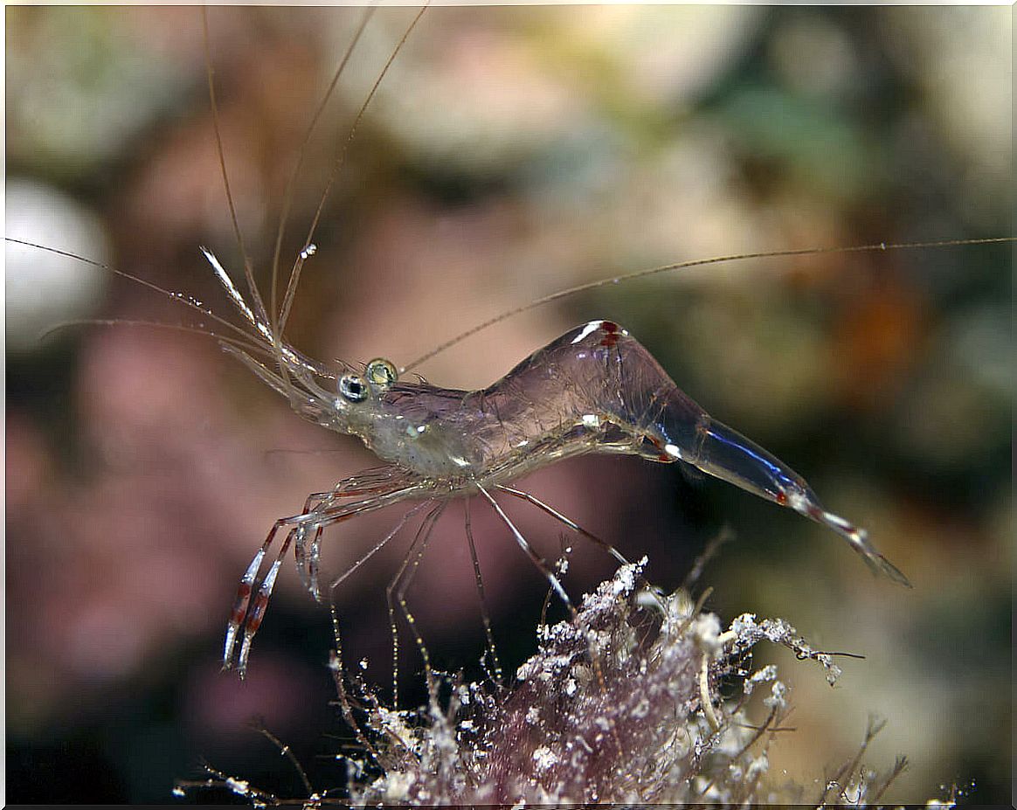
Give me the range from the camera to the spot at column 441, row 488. 37 mm.
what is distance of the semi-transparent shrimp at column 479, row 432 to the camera 37 mm.
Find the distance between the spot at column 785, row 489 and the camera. 35 mm.
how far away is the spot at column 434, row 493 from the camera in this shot 37 mm.
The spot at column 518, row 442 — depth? 37 mm.
